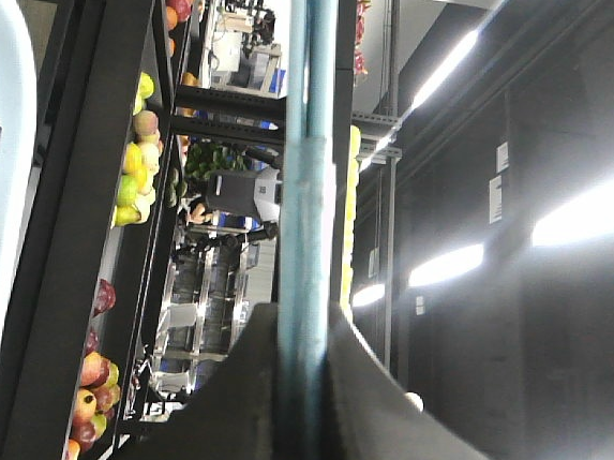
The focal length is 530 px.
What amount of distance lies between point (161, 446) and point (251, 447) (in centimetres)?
1.1

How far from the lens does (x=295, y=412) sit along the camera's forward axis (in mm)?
92

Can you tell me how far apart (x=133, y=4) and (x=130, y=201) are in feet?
1.54

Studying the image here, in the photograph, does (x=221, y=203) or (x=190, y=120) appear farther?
(x=221, y=203)

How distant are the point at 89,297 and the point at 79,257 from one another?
0.08 meters

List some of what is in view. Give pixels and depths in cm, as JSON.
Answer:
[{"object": "fruit rack", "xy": [132, 177], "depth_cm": 135.1}]

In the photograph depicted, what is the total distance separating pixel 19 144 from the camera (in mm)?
233

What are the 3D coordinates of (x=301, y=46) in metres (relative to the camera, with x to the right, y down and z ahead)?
(-0.001, -0.034, 0.097)

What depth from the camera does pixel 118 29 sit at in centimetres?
119.7

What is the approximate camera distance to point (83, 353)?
1000mm

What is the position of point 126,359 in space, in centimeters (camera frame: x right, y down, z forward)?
(-53.0, 38.1, 158.6)

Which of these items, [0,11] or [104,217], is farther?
[104,217]

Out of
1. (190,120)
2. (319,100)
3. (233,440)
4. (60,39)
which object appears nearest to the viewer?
(233,440)

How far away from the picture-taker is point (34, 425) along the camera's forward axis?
3.133ft

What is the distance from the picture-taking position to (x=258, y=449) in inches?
2.65

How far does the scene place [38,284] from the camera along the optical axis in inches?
39.89

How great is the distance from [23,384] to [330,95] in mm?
1049

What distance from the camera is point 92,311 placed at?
1.04 meters
